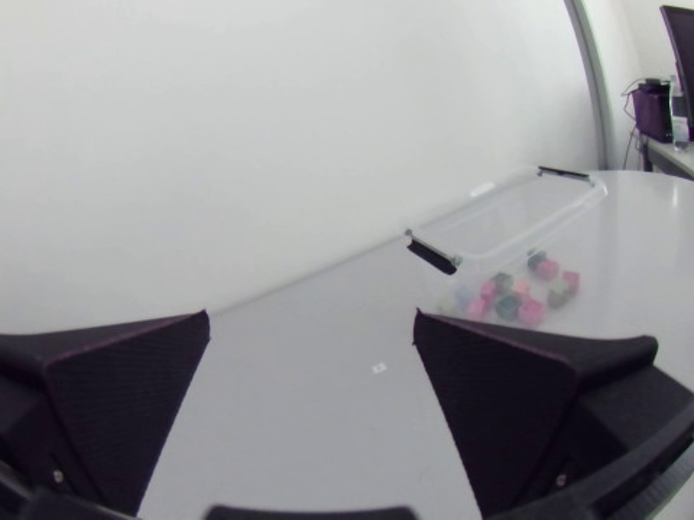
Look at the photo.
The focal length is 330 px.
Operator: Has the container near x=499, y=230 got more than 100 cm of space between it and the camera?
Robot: no
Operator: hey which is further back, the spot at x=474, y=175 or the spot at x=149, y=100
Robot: the spot at x=474, y=175
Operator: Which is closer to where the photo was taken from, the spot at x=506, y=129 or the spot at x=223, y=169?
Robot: the spot at x=223, y=169
